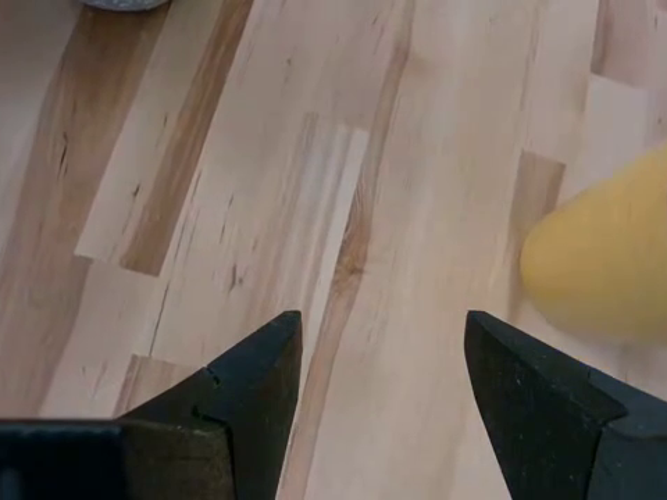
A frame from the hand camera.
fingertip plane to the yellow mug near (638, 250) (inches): 2.5
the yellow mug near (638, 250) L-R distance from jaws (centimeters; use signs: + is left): -9.9
